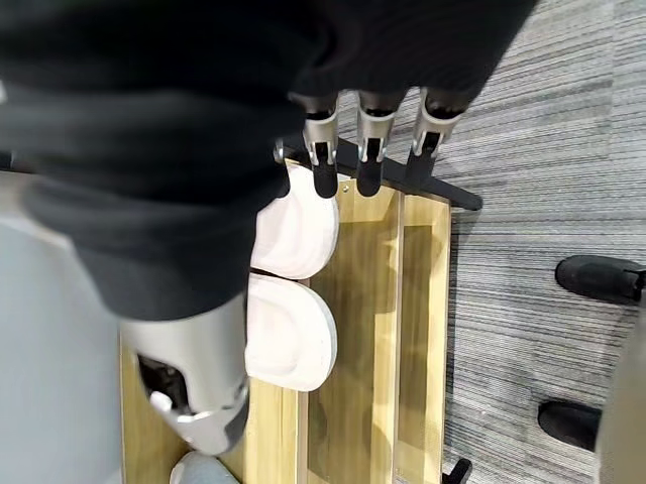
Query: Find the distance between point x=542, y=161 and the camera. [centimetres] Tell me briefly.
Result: Point x=542, y=161 has a depth from the camera of 52.2 centimetres.
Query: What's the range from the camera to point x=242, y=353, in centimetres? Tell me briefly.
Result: Relative to the camera, point x=242, y=353 sits at a depth of 6.7 centimetres.
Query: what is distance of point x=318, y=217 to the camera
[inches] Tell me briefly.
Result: The distance from the camera to point x=318, y=217 is 9.4 inches.
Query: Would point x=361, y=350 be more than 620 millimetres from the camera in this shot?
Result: No.
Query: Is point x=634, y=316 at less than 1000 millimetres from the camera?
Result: Yes.
